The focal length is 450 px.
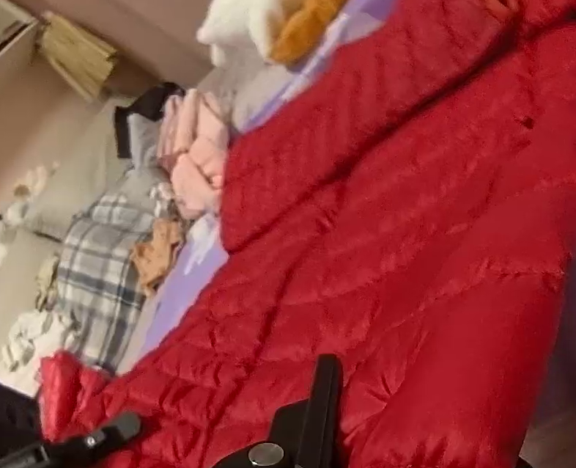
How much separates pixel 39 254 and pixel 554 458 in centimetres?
138.2

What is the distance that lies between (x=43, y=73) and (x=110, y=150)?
577 millimetres

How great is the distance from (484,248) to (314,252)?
0.15 m

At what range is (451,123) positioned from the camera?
0.21m

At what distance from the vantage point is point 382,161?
251 millimetres

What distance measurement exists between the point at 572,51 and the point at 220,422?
0.799 ft

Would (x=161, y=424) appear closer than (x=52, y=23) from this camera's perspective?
Yes

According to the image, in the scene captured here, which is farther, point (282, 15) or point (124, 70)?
point (124, 70)

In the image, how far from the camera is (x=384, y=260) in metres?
0.19

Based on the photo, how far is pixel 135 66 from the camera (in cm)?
159.9

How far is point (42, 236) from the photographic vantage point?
1272mm

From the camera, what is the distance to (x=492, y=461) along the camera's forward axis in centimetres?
5.9

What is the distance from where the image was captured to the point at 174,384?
0.853 feet

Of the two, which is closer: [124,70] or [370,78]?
[370,78]

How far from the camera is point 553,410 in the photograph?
0.11 m

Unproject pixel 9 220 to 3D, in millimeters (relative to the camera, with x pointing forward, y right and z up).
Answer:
(1286, -929, 50)

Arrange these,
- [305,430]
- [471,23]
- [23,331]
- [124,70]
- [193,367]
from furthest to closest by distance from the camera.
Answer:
1. [124,70]
2. [23,331]
3. [193,367]
4. [471,23]
5. [305,430]

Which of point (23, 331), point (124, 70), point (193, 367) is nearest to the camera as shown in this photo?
point (193, 367)

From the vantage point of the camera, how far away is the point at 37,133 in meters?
1.47

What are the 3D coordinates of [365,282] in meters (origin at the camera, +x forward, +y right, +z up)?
(0.197, 0.034, -0.022)

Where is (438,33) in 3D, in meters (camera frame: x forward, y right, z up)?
(0.238, 0.085, 0.121)

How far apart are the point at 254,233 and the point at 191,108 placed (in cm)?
52.6

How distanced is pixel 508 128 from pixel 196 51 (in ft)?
5.04
